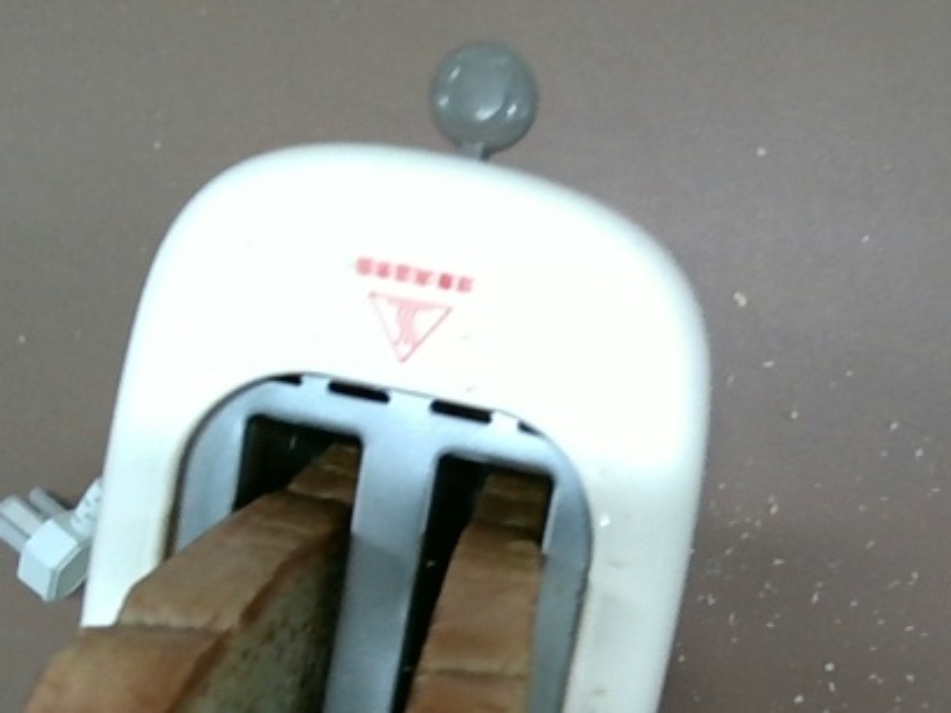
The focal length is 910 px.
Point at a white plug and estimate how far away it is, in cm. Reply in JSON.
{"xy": [50, 534], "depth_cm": 32.4}
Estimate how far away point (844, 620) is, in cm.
35.5
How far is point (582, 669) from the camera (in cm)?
19.1
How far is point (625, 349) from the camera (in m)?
0.185
